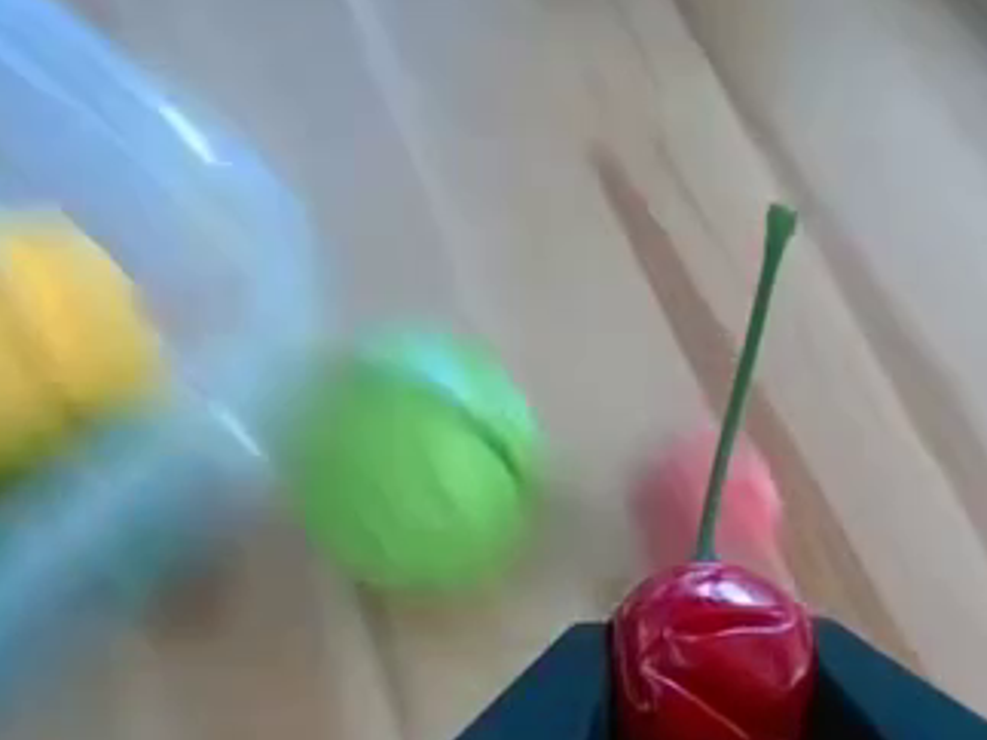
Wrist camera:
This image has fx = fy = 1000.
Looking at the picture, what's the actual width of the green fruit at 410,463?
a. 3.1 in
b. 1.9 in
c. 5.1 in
b.
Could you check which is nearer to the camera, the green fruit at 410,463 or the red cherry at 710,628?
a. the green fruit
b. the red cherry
b.
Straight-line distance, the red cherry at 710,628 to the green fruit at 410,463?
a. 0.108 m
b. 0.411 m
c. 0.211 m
a.
